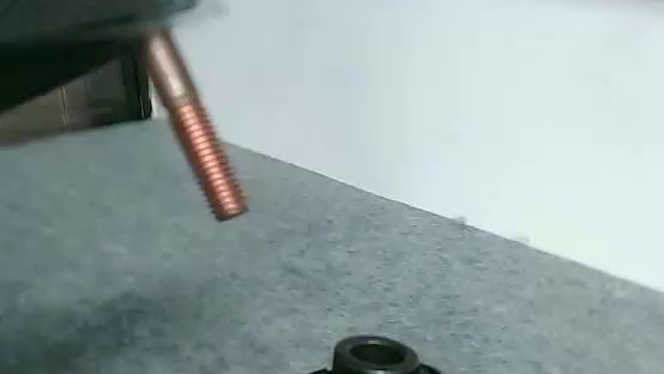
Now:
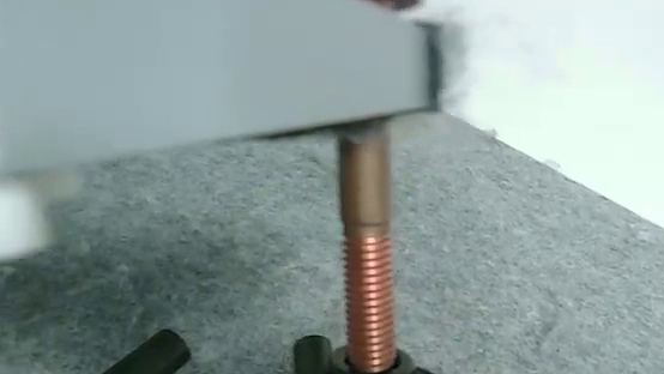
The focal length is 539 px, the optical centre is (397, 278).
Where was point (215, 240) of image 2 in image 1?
[205, 363]
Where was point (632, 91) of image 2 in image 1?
[579, 165]
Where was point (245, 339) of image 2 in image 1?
out of view
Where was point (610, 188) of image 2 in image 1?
[580, 254]
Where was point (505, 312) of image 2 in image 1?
out of view
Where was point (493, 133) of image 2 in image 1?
[462, 220]
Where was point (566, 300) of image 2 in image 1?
[552, 369]
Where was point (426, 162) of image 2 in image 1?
[401, 256]
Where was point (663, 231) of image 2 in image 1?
[638, 287]
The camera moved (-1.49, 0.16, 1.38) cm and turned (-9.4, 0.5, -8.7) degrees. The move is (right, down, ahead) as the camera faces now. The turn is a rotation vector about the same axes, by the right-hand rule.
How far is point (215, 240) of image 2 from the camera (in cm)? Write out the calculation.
Match in image 1: (205, 363)
Lens distortion: small
With the camera's turn undone = (205, 363) rotated by (9.4, -0.5, 8.7) degrees = (197, 244)
Parallax in x = 197 - 215 = -18 px
Pixels from centre = 197 - 397 = -200 px
Depth = (focal length * move right - pixels from centre * move ahead) / parallax = (539 * (-1.49) - (-200) * 1.38) / (-18) = (-803.11 - (-276)) / (-18) = -527.11 / (-18) = 29.3 cm
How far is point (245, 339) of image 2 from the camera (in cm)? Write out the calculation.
Match in image 1: out of view, so can't triangulate
Estimated depth ≈ 25.2 cm
